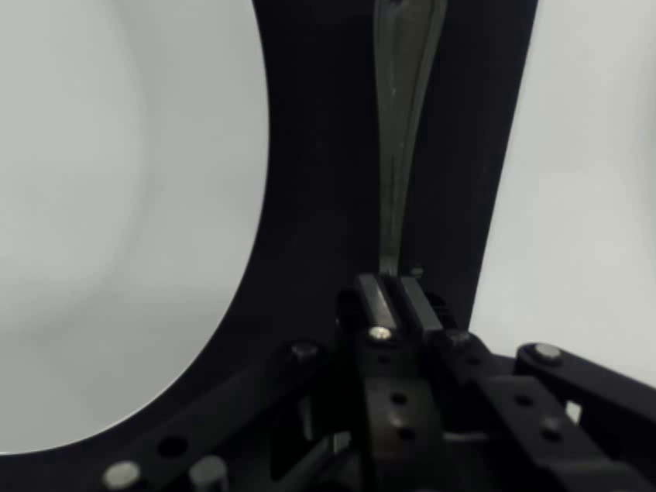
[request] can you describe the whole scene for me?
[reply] a dark gripper at the bottom has its jaws at the thin end of a shiny utensil-like handle lying over a black surface. a big round white object, probably a plate, fills the left side. another pale white area takes up the right edge.
[request] the depth at pixel (x=177, y=265)? Reply in plain English.
[reply] I'd estimate 169 mm.
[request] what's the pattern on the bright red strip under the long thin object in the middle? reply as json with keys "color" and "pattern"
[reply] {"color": "black, not red", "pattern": "none visible, it looks plain"}
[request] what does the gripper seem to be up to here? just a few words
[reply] picking up or placing a utensil
[request] The spot at (x=405, y=60) — depth? Reply in plain English.
[reply] Looks like 150 mm.
[request] How far does the camera sit from pixel (x=286, y=149)? Reply in plain English.
[reply] It's 168 mm away.
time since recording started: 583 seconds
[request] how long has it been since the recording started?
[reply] it's been 583 seconds since the recording started.
[request] Is pixel (x=295, y=314) more than 300 mm from where the picture was taken? Yes or no?
[reply] no
